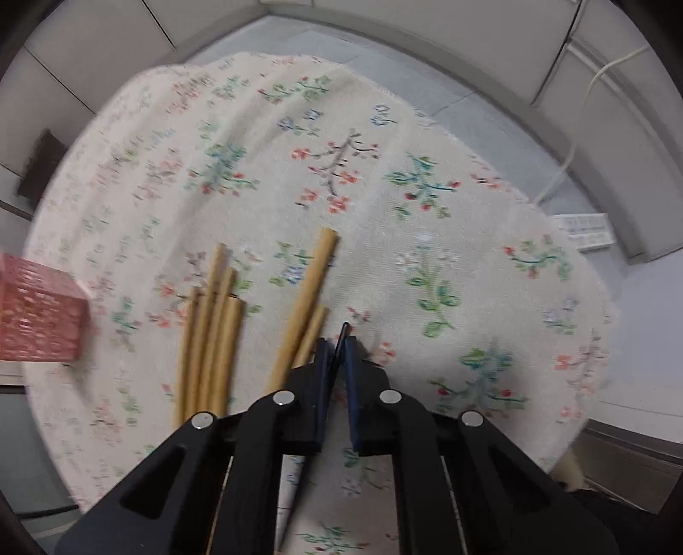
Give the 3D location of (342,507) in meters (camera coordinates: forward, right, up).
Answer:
(0.108, 0.004, -0.127)

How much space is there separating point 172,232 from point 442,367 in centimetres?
18.4

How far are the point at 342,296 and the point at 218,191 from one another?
105 mm

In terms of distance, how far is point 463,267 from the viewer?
0.126m

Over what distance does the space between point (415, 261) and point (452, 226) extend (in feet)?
0.098

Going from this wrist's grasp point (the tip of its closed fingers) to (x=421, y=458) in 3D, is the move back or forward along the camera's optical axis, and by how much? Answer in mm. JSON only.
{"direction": "back", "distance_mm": 77}

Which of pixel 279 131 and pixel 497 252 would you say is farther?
pixel 279 131

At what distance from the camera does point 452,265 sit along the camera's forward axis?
0.127 metres

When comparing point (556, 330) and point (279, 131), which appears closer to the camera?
point (556, 330)

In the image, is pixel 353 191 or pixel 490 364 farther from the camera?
pixel 353 191

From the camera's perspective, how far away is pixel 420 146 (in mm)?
141

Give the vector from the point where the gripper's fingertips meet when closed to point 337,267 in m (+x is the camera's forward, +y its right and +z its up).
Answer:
(0.005, -0.001, 0.044)

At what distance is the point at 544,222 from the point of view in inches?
4.94

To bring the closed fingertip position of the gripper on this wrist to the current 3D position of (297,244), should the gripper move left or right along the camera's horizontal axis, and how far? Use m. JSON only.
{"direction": "left", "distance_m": 0.022}

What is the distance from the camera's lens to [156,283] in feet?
0.482

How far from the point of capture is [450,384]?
11.6 cm

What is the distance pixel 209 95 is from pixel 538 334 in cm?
31.7

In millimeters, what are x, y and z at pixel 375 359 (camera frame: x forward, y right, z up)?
(125, 19, -38)

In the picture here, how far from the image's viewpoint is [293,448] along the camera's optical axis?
0.065m

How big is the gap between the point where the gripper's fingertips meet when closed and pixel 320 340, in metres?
0.016

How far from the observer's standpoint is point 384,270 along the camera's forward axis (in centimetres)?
13.1

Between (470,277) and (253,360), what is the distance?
0.122 meters

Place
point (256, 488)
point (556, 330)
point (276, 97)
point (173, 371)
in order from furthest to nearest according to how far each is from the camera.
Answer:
point (276, 97), point (173, 371), point (556, 330), point (256, 488)

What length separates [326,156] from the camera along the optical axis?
0.482ft

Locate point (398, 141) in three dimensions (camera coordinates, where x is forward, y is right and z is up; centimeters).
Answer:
(14.3, 3.9, 8.8)

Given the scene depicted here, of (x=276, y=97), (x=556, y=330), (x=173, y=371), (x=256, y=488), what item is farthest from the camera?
(x=276, y=97)

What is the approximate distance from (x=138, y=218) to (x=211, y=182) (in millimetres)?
77
